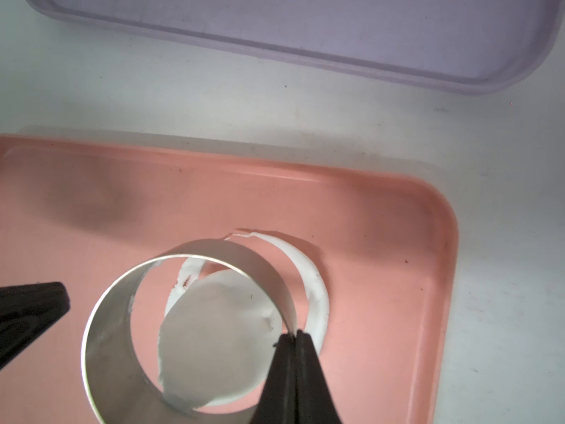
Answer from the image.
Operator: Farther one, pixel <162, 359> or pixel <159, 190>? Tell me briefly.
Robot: Pixel <159, 190> is deeper.
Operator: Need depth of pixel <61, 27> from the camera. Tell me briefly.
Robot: Pixel <61, 27> sits about 21 centimetres away.
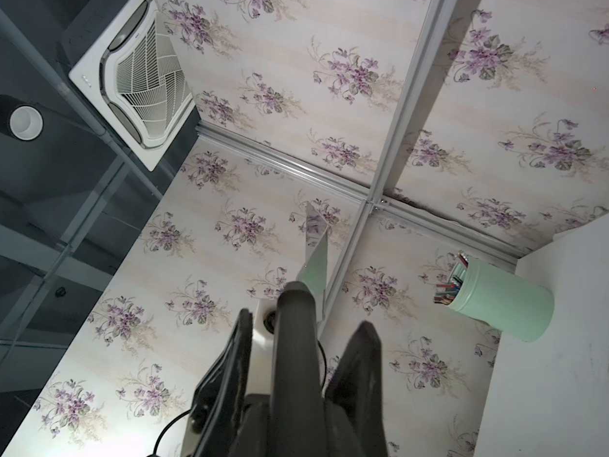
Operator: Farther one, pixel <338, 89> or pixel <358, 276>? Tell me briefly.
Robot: Pixel <358, 276> is deeper.
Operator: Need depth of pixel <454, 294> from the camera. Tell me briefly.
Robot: Pixel <454, 294> sits about 66 centimetres away.
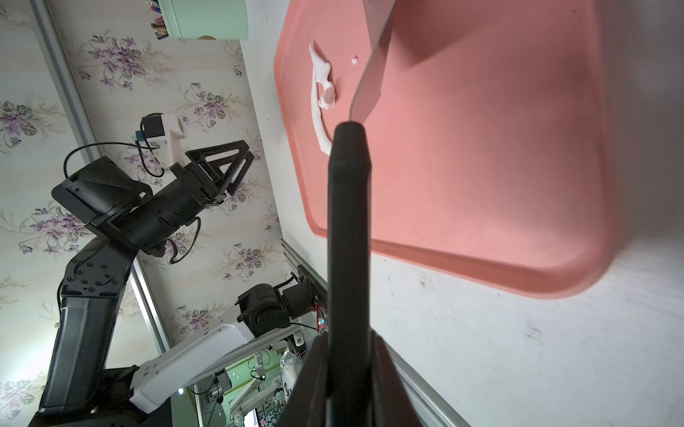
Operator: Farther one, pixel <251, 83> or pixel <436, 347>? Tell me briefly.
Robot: Pixel <251, 83> is deeper.
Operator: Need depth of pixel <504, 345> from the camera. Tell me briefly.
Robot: Pixel <504, 345> sits about 15 centimetres away.
